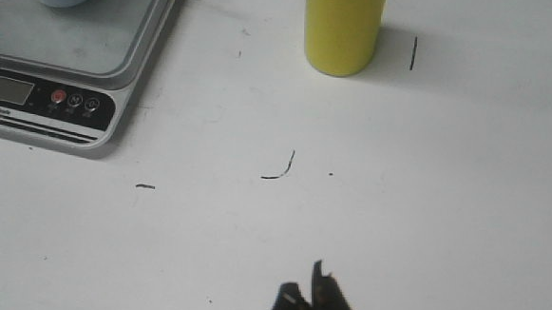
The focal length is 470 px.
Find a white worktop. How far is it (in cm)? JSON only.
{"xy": [455, 210], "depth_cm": 36.5}
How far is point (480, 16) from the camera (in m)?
0.445
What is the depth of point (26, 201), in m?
0.366
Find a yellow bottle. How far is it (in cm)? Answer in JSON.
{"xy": [346, 20], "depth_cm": 34.4}
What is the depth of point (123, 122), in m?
0.394
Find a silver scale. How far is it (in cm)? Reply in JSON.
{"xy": [105, 78], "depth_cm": 37.1}
